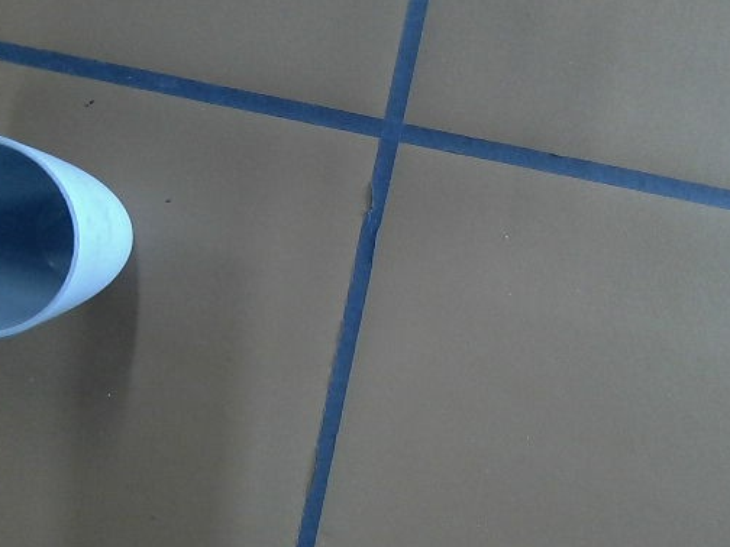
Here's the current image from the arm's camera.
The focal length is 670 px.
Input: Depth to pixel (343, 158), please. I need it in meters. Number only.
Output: 0.359
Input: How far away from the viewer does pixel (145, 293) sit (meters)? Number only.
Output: 0.361
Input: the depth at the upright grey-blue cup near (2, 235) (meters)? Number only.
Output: 0.330
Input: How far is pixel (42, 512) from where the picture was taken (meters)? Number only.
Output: 0.367
